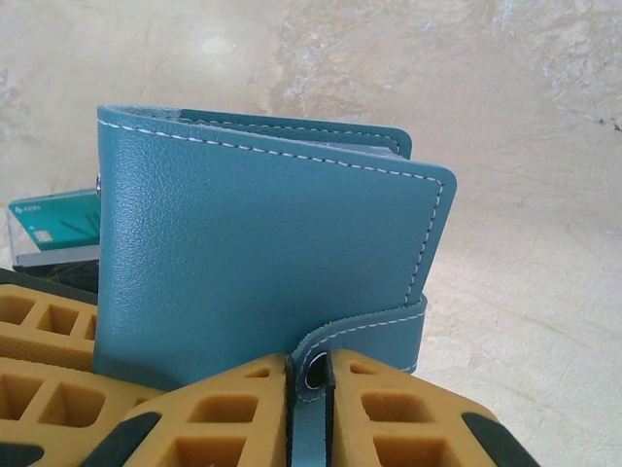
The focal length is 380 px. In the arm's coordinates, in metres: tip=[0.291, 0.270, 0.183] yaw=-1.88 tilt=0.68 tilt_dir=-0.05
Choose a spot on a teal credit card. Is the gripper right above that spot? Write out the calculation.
Teal credit card: pixel (59, 221)
Spot straight below the gripper: (311, 369)
Offset right in the picture ≈ -0.191 m
Offset up in the picture ≈ 0.067 m
Picture right, in the arm's axes = (cos(yaw), sin(yaw)) = (cos(-1.88), sin(-1.88)) = (-0.304, -0.953)
Picture up, in the arm's axes = (-sin(yaw), cos(yaw)) = (0.953, -0.304)
Move = offset right · picture right + offset up · picture up = -0.191 · (-0.304, -0.953) + 0.067 · (0.953, -0.304) = (0.122, 0.162) m
Target = tip + move = (0.291, 0.270) + (0.122, 0.162) = (0.413, 0.432) m
Distance to move = √(0.122² + 0.162²) = 0.203 m
Lined up (within 0.02 m)? 0.203 ≥ 0.02, so no
